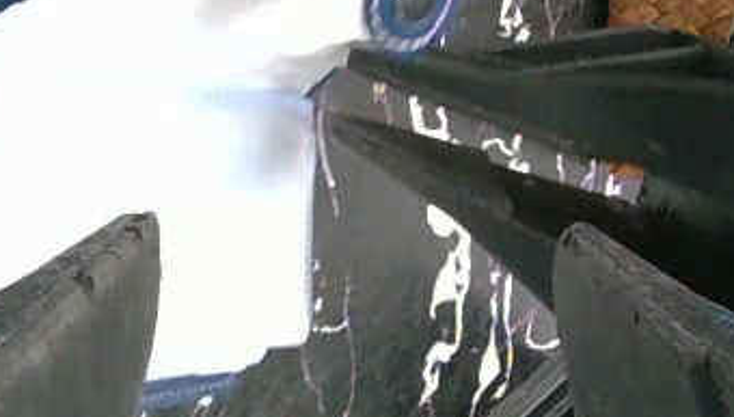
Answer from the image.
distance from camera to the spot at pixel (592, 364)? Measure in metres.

Depth: 0.13 m.

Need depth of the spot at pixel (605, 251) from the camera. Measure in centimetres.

Close to 13 cm.

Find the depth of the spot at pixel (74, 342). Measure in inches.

The depth is 4 in.

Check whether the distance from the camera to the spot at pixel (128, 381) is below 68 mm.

No

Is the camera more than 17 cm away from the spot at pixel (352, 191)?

Yes

